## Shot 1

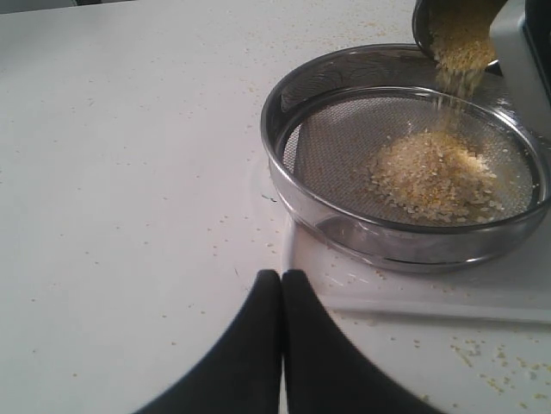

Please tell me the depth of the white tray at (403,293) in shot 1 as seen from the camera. around 25.8 cm
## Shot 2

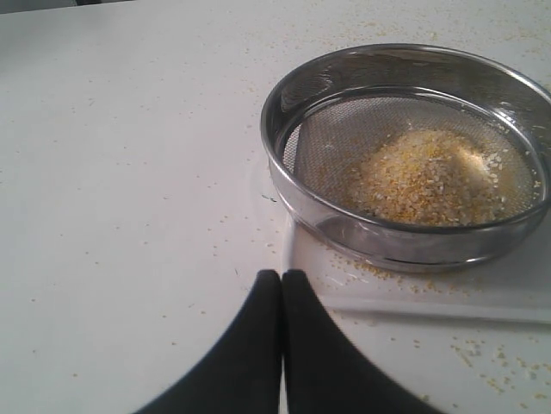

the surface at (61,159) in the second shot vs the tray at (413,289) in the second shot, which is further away the surface at (61,159) in the second shot
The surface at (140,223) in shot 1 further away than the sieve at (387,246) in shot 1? yes
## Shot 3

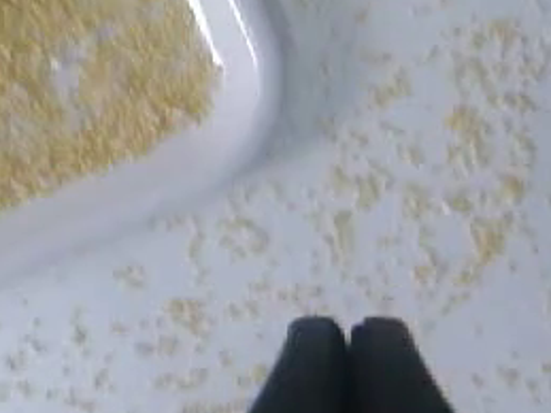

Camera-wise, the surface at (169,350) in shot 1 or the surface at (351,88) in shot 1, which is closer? the surface at (169,350) in shot 1
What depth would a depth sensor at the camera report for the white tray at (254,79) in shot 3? around 25.9 cm
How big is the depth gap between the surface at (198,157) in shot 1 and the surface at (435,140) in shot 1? around 5.9 cm
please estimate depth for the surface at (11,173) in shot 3 around 26.0 cm
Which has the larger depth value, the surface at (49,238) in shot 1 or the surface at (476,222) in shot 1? the surface at (49,238) in shot 1
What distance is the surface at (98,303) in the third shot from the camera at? around 27.0 cm
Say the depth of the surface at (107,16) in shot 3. around 25.6 cm
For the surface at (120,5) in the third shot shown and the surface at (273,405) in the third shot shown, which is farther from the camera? the surface at (120,5) in the third shot shown
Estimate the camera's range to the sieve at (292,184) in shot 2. around 26.0 cm
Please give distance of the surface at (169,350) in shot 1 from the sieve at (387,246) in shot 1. around 14.1 cm
